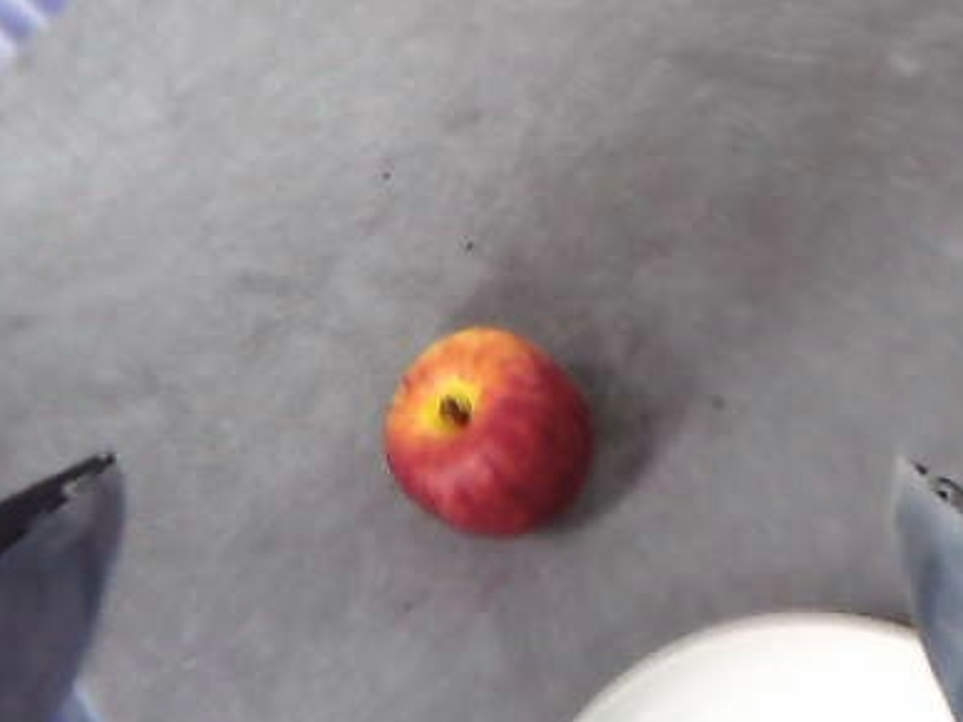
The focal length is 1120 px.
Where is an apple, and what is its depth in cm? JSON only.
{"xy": [490, 423], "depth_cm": 37.8}
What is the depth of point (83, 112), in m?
0.672
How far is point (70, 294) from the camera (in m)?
0.591
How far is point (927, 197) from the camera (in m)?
0.428
